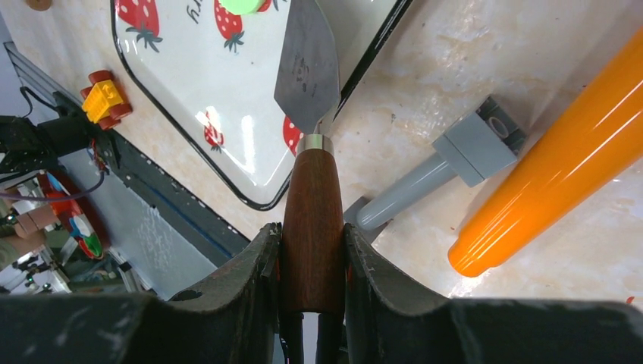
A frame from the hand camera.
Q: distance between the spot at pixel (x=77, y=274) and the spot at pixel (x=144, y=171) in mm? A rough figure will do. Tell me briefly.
Estimated: 3213 mm.
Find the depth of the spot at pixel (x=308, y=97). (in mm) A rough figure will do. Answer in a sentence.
I'd estimate 196 mm.
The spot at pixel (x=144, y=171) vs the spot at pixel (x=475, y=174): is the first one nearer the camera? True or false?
false
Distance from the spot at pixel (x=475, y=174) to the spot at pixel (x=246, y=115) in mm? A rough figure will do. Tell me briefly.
Roughly 210 mm.
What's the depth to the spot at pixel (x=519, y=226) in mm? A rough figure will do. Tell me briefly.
About 169 mm from the camera.
